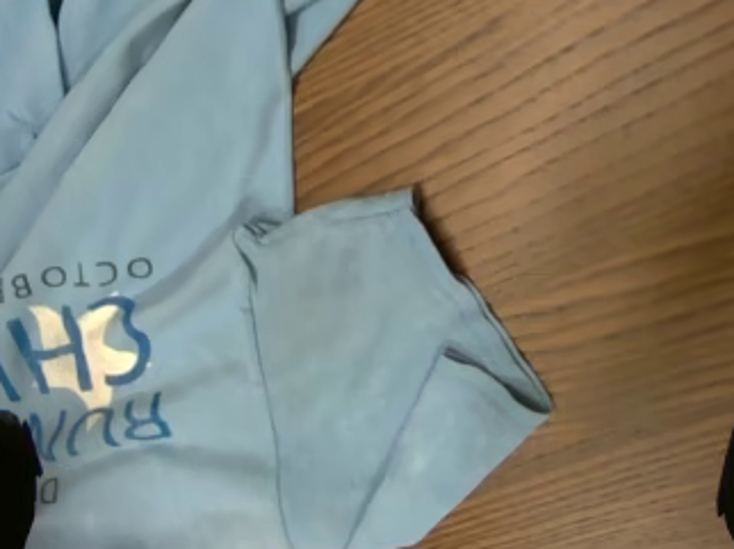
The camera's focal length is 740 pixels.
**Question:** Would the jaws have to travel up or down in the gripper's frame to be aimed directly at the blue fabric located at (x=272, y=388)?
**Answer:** down

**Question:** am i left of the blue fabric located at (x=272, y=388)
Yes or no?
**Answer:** no

